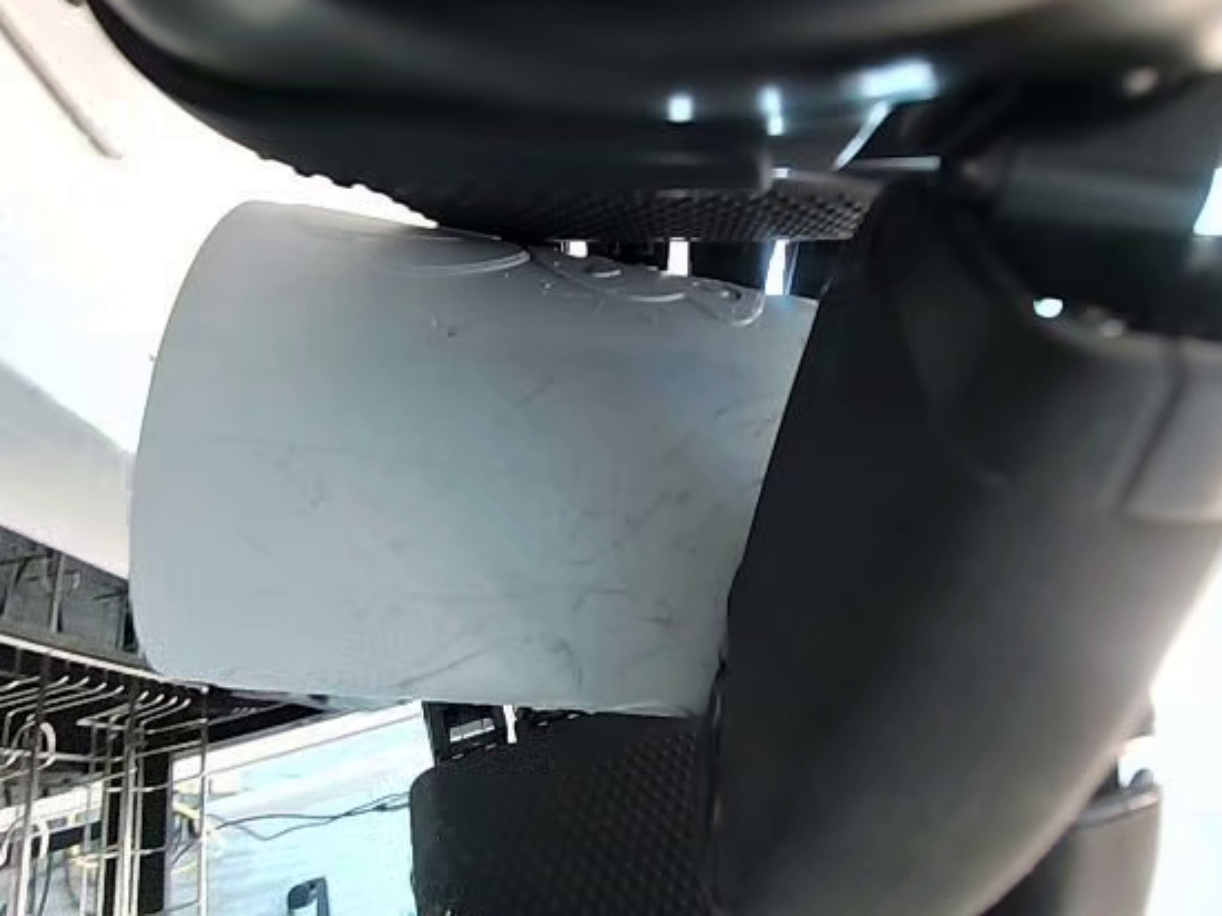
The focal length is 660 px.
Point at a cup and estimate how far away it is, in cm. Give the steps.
Pixel: (449, 497)
Edge pixels: (420, 699), (499, 245)
Size in the image = √((499 − 420)² + (699 − 245)²) = 461 px
Real size ≈ 6.4 cm
Distance from the camera = focal length × real size ÷ size in the image = 660 × 6.4 ÷ 461 = 9.2 cm
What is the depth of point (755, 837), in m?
0.069
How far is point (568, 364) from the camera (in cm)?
9.0
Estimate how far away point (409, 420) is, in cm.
8.7
